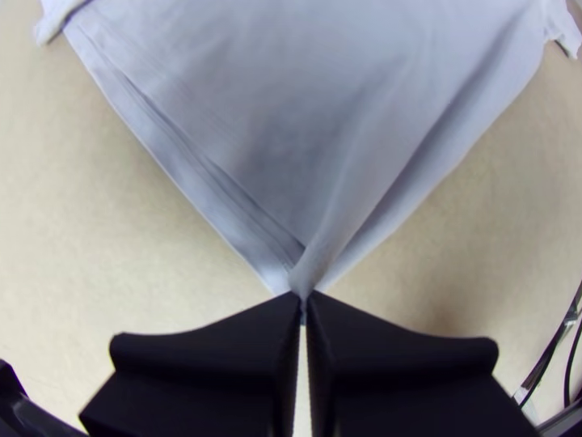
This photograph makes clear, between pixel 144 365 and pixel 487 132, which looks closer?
pixel 144 365

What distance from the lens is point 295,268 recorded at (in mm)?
136

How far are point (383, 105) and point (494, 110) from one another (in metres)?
0.097

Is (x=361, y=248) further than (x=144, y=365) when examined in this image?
Yes

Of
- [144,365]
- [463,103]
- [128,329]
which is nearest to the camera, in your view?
[144,365]

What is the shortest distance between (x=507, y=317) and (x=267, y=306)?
0.186 m

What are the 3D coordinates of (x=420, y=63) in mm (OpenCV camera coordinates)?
(81, -100, 144)

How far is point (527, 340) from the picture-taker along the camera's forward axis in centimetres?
15.4

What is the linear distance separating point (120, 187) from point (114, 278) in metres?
0.049

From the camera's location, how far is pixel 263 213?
137 millimetres

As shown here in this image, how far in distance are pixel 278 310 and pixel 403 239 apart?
0.308ft

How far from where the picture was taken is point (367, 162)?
140 millimetres

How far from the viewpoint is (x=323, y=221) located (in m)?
0.138

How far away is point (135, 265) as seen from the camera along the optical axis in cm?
12.9

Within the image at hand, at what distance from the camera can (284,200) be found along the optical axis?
137 mm

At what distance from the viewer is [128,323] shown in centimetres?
12.8

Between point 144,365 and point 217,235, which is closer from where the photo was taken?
point 144,365

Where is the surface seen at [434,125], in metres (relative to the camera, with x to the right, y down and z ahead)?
(0.085, -0.056, 0.145)

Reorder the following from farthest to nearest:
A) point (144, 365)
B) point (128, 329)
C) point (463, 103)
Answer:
1. point (463, 103)
2. point (128, 329)
3. point (144, 365)

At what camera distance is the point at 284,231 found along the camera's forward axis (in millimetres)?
138

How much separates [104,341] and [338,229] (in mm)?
150

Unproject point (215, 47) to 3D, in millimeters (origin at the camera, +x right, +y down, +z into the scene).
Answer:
(-45, -99, 136)

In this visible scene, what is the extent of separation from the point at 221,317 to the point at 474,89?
0.711 ft
